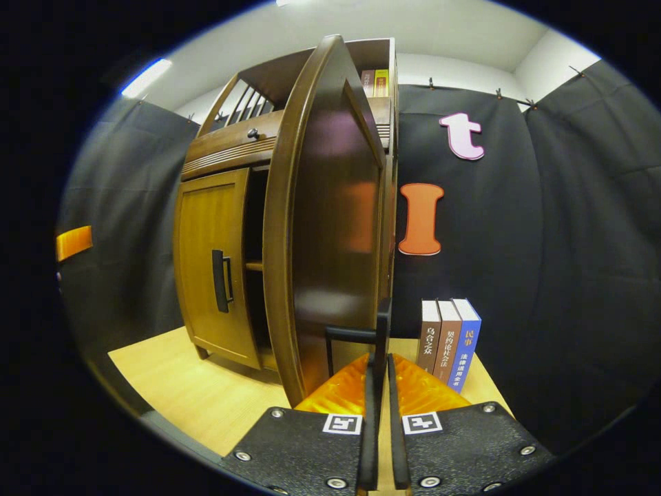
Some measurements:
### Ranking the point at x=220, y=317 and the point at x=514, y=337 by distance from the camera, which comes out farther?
the point at x=514, y=337

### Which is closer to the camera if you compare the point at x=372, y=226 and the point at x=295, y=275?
the point at x=295, y=275

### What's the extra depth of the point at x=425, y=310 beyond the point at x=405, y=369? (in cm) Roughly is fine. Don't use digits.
thirty-four centimetres

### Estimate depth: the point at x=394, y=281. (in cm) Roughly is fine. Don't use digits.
eighty-four centimetres

